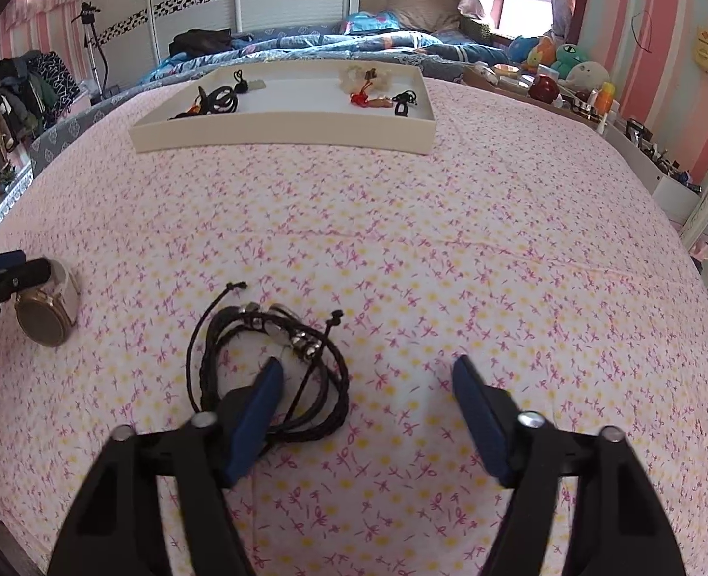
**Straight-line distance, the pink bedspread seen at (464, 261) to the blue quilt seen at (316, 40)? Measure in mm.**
1639 millimetres

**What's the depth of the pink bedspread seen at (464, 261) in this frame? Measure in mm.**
173 millimetres

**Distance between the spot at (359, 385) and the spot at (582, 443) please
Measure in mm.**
93 millimetres

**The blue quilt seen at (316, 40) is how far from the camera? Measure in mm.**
1178 millimetres

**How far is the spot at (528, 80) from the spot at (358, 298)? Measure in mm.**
732 millimetres

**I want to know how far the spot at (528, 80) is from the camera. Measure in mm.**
504 millimetres

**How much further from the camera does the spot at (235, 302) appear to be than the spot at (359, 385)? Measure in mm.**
24 millimetres

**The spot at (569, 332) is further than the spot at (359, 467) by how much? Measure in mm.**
37 millimetres

